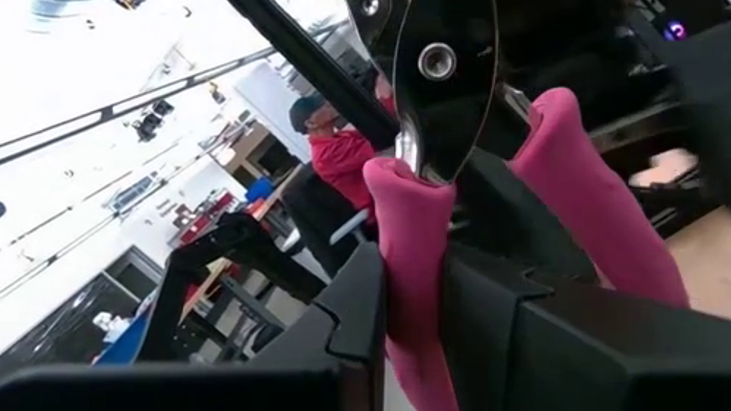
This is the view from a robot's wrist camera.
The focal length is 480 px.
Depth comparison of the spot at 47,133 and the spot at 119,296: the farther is the spot at 119,296.
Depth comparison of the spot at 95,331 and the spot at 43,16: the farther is the spot at 95,331.
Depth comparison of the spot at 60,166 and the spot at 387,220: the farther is the spot at 60,166.
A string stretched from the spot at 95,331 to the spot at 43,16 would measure 11.5 feet.
